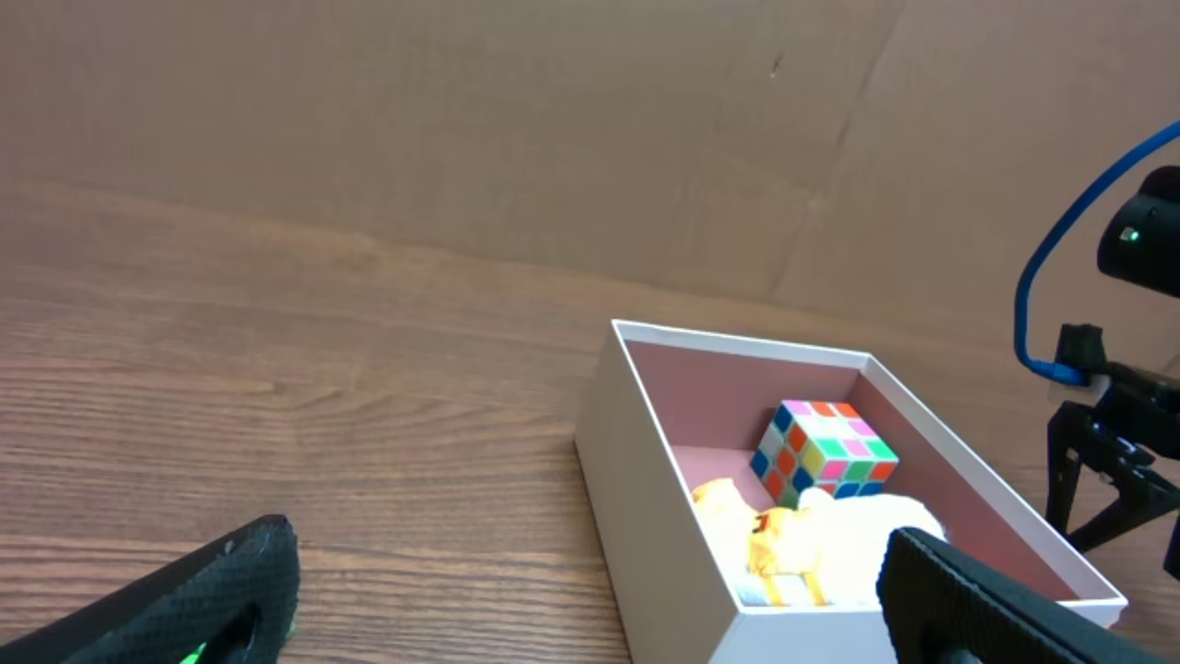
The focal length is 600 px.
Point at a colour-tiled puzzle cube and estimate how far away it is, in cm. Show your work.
Pixel: (821, 449)
Edges: (755, 453), (895, 453)
Span in pixels = 895 - 755 = 140 px
Actual span ≈ 8.3 cm
Depth = focal length · actual span / span in pixels = 600 · 8.3 / 140 = 35.6 cm
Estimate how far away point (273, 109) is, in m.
0.503
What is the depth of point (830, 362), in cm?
37.8
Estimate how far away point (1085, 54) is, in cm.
59.8
